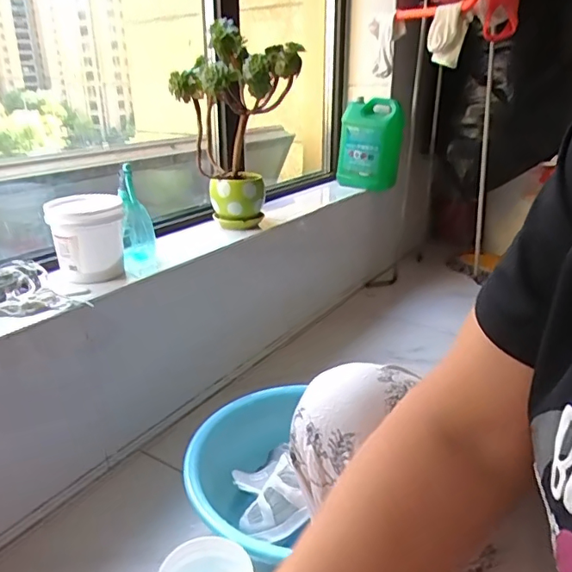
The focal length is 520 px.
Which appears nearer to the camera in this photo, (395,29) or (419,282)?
(395,29)

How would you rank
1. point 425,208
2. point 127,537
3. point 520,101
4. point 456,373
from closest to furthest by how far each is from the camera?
point 456,373 → point 127,537 → point 520,101 → point 425,208

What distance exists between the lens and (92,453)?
1.04 metres

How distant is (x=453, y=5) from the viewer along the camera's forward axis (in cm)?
126.0

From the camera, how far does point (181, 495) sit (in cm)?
89.0

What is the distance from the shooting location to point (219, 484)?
32.31 inches

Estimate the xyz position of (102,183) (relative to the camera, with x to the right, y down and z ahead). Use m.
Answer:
(-0.426, -0.238, 1.214)

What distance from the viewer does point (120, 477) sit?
922 mm

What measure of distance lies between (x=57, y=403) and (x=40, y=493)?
18.7 cm

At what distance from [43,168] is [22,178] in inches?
2.63

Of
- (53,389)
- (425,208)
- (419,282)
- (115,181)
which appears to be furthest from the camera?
(425,208)

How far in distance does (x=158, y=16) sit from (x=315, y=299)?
4.333ft

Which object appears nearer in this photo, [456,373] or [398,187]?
[456,373]

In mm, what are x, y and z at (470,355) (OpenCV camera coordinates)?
(109, 41, 309)

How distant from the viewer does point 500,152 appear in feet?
5.22

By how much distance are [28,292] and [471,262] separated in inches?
56.97

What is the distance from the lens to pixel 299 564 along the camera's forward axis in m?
0.30

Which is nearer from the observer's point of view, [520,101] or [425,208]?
[520,101]

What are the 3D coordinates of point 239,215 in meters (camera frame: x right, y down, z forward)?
(-0.104, -0.158, 1.176)

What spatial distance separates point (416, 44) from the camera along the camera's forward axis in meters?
1.45

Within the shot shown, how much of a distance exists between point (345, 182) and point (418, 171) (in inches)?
11.61

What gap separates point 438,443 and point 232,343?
36.39 inches

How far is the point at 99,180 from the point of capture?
120.1cm
